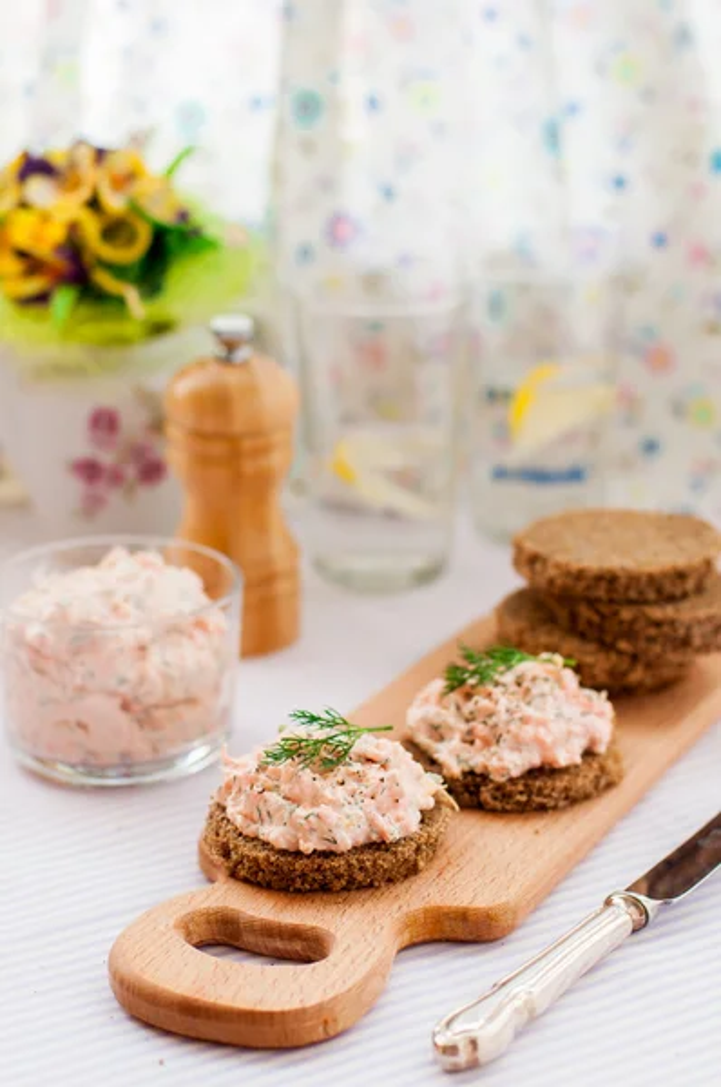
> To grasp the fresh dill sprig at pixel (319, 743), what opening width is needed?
1.9 cm.
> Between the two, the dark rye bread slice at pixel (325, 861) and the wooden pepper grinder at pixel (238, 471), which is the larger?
The wooden pepper grinder.
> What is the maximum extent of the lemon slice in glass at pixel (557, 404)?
4.7 cm.
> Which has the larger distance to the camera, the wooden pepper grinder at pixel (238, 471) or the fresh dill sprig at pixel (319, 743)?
The wooden pepper grinder.
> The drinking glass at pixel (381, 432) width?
6.4 cm.
